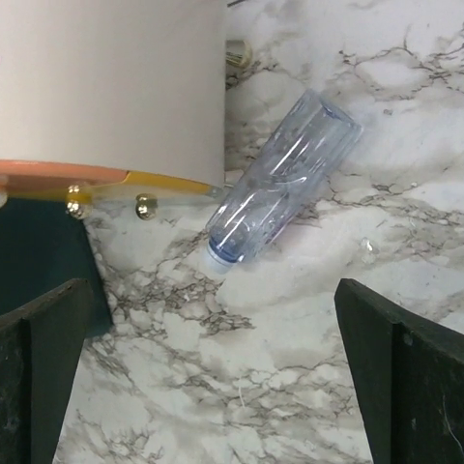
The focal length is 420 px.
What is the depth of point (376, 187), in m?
0.343
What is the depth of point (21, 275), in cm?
46.5
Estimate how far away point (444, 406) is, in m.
0.077
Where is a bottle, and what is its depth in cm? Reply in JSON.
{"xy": [313, 139], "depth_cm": 36.6}
